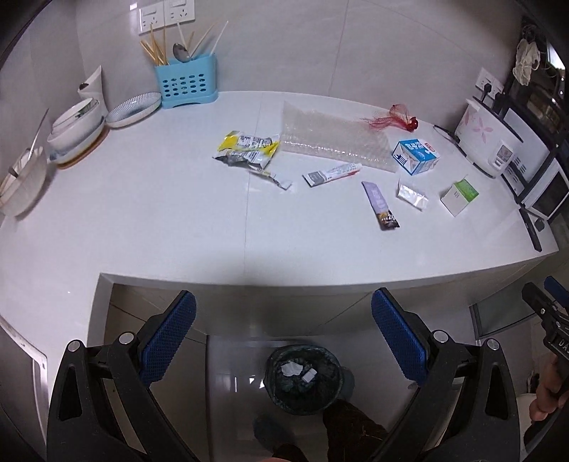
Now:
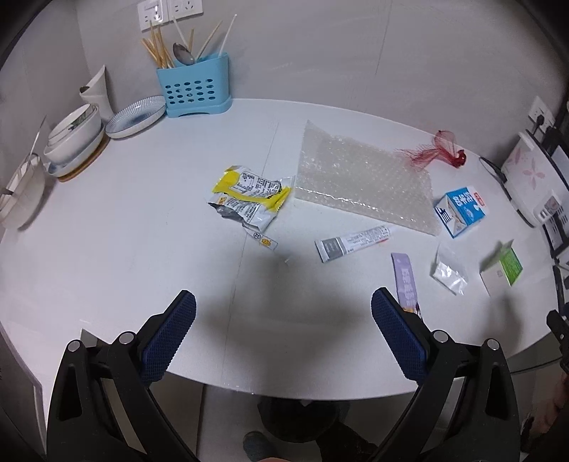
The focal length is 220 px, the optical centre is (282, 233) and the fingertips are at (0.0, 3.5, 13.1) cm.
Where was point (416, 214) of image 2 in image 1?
[377, 156]
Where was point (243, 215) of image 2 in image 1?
[247, 157]
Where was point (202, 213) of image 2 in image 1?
[210, 166]
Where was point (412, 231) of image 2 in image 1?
[376, 169]
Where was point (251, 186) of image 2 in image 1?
[248, 144]
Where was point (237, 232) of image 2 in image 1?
[241, 173]
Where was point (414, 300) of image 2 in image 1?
[386, 208]
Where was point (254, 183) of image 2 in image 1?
[251, 142]
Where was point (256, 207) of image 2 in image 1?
[257, 152]
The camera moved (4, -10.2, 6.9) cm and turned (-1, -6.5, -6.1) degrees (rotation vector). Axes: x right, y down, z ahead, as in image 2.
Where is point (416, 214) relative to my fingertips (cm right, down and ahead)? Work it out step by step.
In image 1: (377, 156)
Lens distortion: too large to triangulate
Depth by eye: about 28.9 cm
Right of the camera: about 20.5 cm
Down from the camera: about -3.0 cm
Offset = (right, down, depth) - fingertips = (20.5, -3.0, 28.9) - (0.0, 3.5, 13.1) = (20.5, -6.5, 15.8) cm
Would closing now pinch that exact spot? no
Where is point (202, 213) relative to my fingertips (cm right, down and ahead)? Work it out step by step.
In image 1: (210, 166)
Lens distortion: too large to triangulate
Depth by eye: about 27.4 cm
Right of the camera: about -10.5 cm
Down from the camera: about -2.7 cm
Offset = (right, down, depth) - fingertips = (-10.5, -2.7, 27.4) - (0.0, 3.5, 13.1) = (-10.5, -6.2, 14.3) cm
Would closing now pinch that exact spot? no
